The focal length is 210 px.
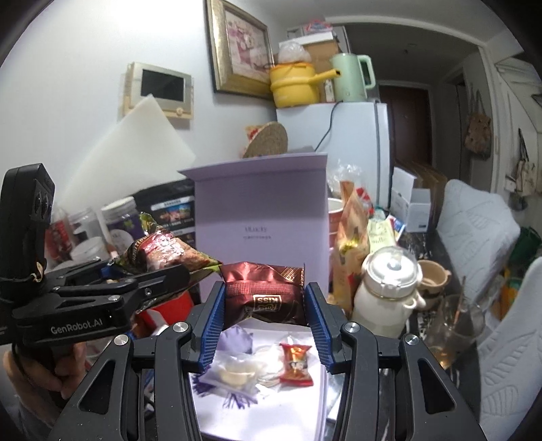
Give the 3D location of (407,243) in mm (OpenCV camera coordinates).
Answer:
(435, 37, 538)

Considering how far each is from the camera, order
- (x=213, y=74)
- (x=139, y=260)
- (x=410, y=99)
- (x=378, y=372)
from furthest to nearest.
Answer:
(x=410, y=99)
(x=213, y=74)
(x=139, y=260)
(x=378, y=372)

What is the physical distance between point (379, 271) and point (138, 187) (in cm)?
50.4

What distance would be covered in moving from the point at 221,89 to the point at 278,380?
0.81 m

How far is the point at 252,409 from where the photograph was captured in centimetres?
21.4

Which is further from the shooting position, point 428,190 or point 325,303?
point 428,190

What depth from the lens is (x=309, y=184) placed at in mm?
306

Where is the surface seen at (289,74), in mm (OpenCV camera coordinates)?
(98, -677, 709)

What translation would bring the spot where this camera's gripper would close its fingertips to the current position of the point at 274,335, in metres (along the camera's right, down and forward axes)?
(0.013, 0.148, 0.209)

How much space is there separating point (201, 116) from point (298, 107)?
458 millimetres

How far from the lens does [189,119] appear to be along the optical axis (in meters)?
0.55

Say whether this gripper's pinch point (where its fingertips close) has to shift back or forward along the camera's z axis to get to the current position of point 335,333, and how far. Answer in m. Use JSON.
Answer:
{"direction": "back", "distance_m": 0.056}

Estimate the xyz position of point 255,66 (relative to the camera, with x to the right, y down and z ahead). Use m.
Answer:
(-0.051, -0.753, 0.734)

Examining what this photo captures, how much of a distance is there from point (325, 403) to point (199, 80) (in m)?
0.86

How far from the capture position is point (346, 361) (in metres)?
0.06

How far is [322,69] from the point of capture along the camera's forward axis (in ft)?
2.57

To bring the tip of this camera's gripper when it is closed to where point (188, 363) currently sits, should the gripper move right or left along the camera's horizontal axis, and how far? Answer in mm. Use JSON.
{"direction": "left", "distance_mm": 30}

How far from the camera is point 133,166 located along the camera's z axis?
1.305 ft

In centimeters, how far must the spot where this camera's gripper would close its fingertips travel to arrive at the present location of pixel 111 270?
15.1

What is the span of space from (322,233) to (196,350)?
26.6 centimetres

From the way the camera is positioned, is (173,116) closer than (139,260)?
No

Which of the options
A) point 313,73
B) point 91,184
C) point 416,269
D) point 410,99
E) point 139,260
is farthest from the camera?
point 410,99

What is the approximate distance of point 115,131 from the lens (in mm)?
341

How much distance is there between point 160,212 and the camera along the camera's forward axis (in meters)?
0.34

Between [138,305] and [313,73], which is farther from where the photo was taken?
[313,73]

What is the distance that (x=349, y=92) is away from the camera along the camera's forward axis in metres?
0.70

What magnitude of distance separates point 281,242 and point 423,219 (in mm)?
564
